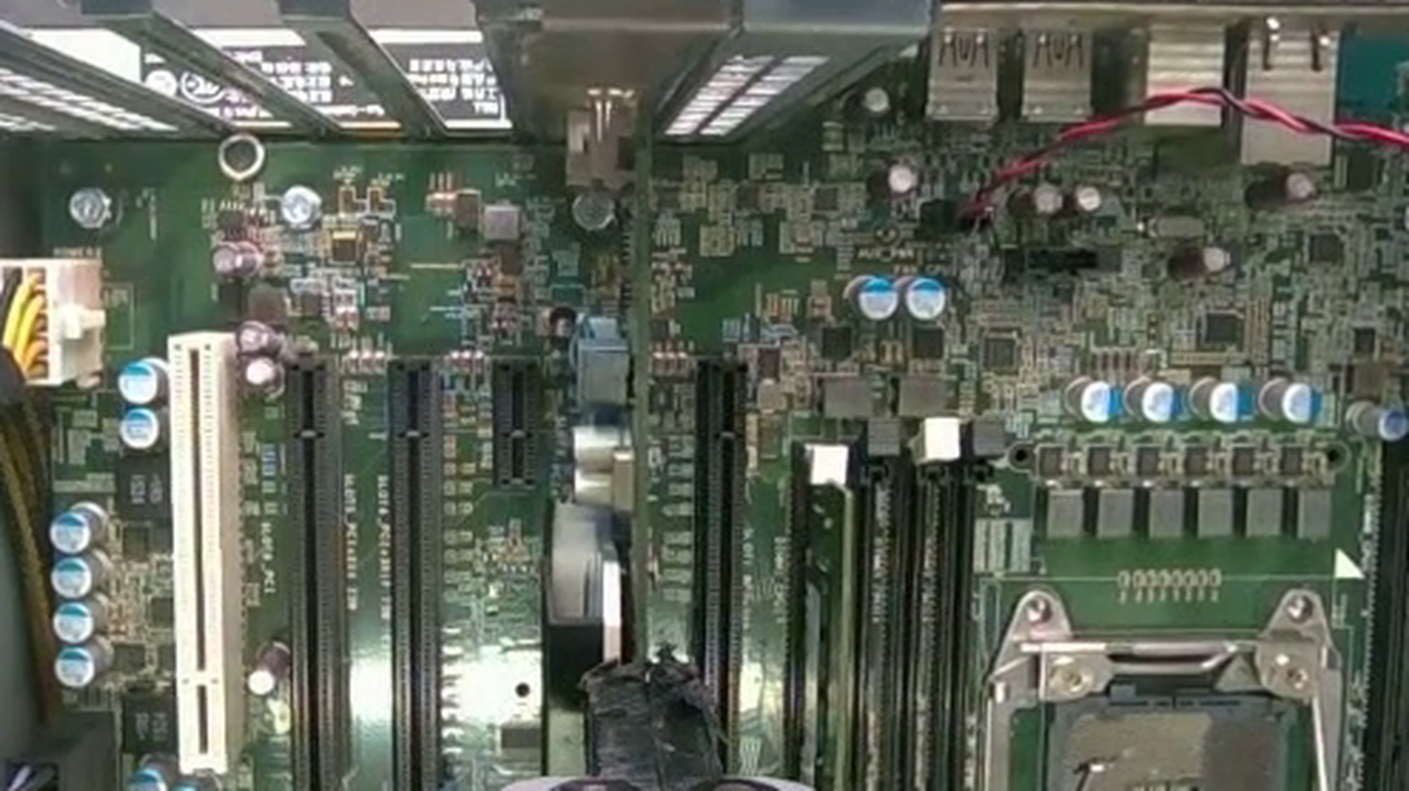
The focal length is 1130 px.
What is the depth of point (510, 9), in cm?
11.6
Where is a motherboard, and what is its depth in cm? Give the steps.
Position in the image: (986, 499)
Edges: (57, 445), (1382, 496)
Size in pixels = √((1382 − 57)² + (496 − 445)²) = 1326 px
Physical size ≈ 27.4 cm
Depth = focal length × physical size / size in pixels = 1130 × 27.4 / 1326 = 23.3 cm
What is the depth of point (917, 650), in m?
0.231
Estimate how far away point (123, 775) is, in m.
0.226
